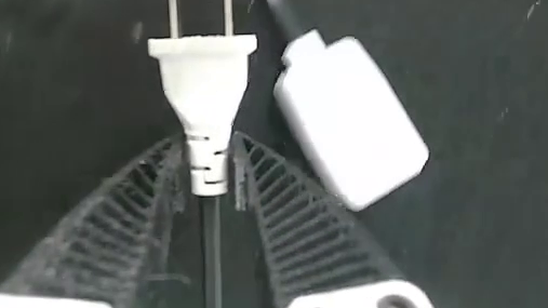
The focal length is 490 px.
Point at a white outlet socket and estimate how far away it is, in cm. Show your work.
Location: (350, 121)
Opposite edges: (297, 38), (391, 191)
Apparent size = sqrt((391 - 297)^2 + (191 - 38)^2) = 180 px
Actual size ≈ 5.7 cm
Distance from the camera = focal length * actual size / apparent size = 490 * 5.7 / 180 = 15.5 cm
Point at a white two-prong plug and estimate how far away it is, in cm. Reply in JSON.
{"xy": [199, 75], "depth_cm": 11.1}
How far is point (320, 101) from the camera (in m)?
0.153
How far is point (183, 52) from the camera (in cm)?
10.9
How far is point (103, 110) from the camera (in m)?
0.161
